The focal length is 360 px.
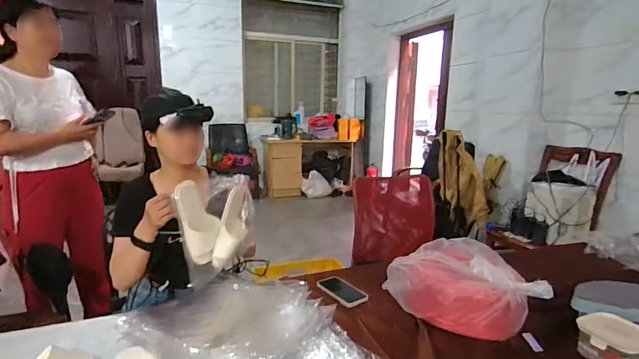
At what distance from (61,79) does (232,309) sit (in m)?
1.374

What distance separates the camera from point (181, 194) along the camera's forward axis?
1023mm

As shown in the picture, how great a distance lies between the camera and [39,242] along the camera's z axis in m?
1.546

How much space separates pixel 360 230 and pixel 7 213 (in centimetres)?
158.3

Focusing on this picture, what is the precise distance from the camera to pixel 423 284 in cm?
95.6

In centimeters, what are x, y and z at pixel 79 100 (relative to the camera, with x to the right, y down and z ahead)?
(-114.9, -37.9, 173.8)

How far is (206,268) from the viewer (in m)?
1.096

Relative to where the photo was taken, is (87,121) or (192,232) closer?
(192,232)

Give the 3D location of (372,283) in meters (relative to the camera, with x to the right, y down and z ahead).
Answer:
(0.176, 0.344, 1.196)

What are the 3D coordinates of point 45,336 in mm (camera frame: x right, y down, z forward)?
(-671, 384, 887)

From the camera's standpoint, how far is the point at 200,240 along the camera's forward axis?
1.077 metres

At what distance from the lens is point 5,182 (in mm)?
1506

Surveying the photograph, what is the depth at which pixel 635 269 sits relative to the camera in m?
1.324

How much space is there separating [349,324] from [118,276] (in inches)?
27.65

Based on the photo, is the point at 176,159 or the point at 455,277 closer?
the point at 455,277

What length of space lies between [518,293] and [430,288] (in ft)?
0.674

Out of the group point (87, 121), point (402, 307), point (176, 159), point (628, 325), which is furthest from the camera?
point (87, 121)

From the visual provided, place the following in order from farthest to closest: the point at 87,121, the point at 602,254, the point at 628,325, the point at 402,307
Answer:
1. the point at 87,121
2. the point at 602,254
3. the point at 402,307
4. the point at 628,325

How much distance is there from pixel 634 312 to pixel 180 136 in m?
1.345

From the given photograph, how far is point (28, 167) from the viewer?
1.511 meters

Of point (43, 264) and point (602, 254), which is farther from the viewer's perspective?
point (43, 264)

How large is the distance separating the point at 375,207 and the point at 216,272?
1.153 m

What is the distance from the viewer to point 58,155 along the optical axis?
1.545m
